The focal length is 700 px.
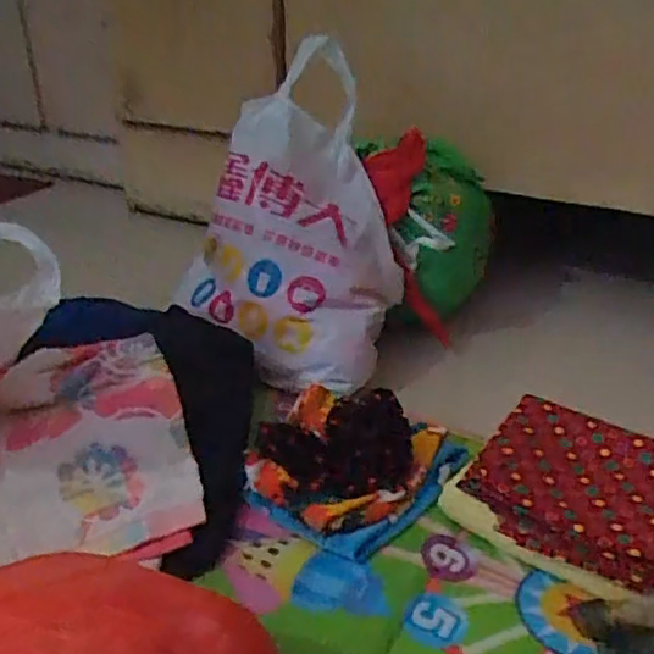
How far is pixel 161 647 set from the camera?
1.375 feet

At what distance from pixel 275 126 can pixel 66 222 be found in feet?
2.59

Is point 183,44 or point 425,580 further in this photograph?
point 183,44

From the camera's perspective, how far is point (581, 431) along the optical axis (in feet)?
2.42

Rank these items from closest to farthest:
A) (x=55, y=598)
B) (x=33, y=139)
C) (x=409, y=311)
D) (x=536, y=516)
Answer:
(x=55, y=598) < (x=536, y=516) < (x=409, y=311) < (x=33, y=139)

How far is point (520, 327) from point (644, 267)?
22.2cm

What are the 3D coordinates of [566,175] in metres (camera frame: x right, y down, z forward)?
(0.335, -0.212, 0.978)

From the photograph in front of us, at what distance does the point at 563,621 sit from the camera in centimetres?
61.3

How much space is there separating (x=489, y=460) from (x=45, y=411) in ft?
1.42

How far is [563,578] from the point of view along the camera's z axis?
2.108ft

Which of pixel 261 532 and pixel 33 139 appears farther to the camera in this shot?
pixel 33 139

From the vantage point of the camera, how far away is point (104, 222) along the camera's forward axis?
1480 millimetres

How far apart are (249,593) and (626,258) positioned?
2.708 feet

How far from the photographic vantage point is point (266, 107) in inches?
33.82

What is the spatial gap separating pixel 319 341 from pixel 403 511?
25.8 centimetres

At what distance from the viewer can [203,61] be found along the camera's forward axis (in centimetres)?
111.8

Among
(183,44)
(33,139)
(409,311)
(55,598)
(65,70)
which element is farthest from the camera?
(33,139)

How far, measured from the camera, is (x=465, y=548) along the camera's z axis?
685 millimetres

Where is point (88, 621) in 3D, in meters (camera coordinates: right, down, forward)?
(-0.139, 0.171, 0.407)

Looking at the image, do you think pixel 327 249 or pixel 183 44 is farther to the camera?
pixel 183 44

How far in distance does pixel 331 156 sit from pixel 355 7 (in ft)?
1.04

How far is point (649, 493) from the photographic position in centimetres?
66.2

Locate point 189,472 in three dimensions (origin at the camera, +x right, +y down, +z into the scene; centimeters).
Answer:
(-13.5, 14.3, 68.6)
